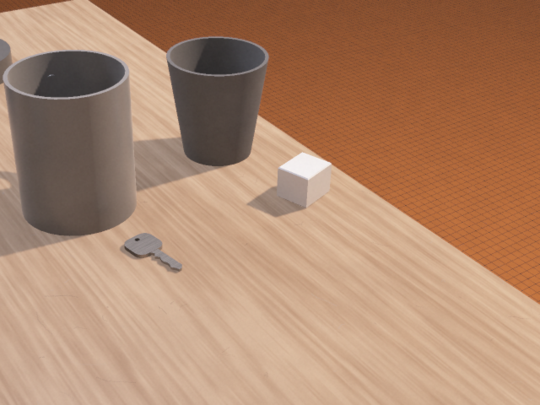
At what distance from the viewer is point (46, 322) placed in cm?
55.9

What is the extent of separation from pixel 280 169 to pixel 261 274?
11.1cm

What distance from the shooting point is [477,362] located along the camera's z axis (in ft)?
1.775

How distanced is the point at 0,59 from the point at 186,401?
19.76 inches

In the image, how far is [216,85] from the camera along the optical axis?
68.9cm

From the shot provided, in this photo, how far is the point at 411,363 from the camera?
53.8 cm

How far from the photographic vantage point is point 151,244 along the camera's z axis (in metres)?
0.634

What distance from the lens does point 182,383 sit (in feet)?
1.694

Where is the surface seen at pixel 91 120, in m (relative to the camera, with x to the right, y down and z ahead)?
(-0.127, -0.058, 0.600)

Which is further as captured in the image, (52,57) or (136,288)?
(52,57)

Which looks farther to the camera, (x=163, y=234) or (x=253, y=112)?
(x=253, y=112)

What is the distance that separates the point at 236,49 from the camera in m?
0.756

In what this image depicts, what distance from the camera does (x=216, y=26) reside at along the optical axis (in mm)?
3665

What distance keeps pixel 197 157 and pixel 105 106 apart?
0.152 metres

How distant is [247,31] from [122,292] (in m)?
3.140

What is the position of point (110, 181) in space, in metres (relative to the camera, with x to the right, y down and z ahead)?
(-0.120, -0.016, 0.635)

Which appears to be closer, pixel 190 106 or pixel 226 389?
pixel 226 389
